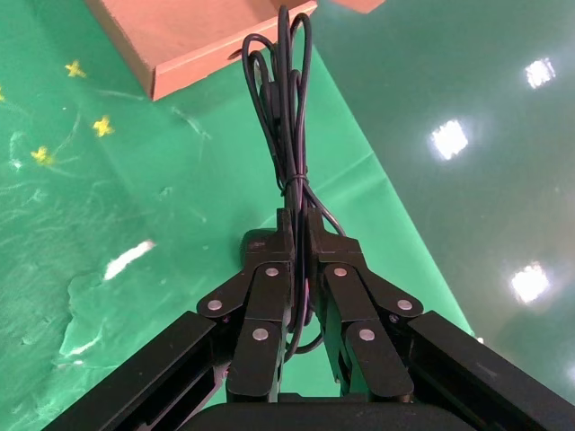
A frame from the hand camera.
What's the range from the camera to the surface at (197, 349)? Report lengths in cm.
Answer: about 8.9 centimetres
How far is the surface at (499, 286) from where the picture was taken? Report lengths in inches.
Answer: about 21.5 inches
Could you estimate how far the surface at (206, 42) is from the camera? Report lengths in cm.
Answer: about 38.1 centimetres
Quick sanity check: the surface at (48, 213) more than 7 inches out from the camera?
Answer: yes
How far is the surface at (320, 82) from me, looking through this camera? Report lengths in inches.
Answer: about 17.1 inches
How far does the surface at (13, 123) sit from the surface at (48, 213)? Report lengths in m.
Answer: about 0.077 metres
